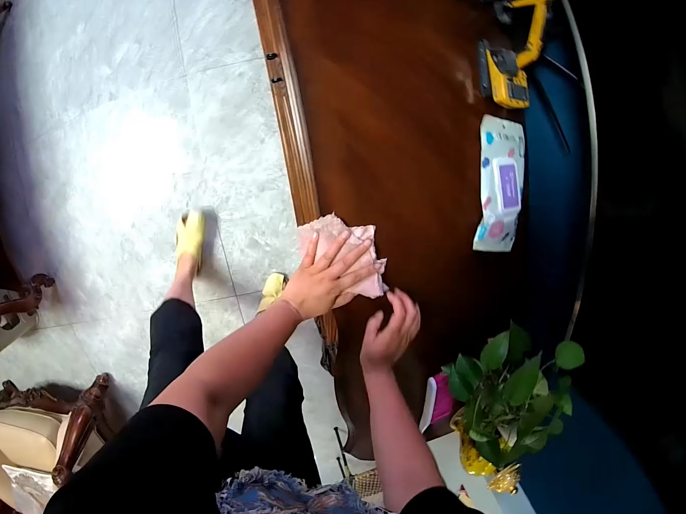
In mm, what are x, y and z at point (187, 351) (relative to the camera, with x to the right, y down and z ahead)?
(-329, 206, 580)

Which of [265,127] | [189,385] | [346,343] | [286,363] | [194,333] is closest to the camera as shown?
[189,385]

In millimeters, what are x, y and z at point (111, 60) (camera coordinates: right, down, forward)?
(-725, -680, 646)

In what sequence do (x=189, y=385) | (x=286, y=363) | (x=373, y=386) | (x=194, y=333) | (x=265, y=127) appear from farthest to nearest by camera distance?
(x=265, y=127) > (x=286, y=363) > (x=194, y=333) > (x=373, y=386) > (x=189, y=385)

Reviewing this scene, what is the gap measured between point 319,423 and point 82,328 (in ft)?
3.896

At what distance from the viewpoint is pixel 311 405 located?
1324mm

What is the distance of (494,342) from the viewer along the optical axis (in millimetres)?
495

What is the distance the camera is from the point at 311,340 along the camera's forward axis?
1.200 meters

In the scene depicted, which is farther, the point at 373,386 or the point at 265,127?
the point at 265,127

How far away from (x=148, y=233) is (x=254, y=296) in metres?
0.445

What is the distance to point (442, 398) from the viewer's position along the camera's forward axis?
2.243ft

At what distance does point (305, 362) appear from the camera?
125.0cm

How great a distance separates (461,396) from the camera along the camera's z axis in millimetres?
481

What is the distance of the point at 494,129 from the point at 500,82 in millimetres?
97

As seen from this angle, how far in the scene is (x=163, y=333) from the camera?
0.567m

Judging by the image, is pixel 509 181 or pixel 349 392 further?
pixel 349 392

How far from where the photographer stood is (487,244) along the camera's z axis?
0.578 metres

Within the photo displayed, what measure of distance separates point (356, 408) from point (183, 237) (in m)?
0.699

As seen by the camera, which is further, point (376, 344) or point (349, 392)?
point (349, 392)

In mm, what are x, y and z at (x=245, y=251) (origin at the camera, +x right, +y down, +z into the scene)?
(-333, -21, 1016)

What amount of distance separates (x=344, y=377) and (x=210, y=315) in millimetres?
642

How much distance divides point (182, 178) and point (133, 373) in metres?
0.859

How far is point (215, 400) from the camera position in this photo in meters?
0.317
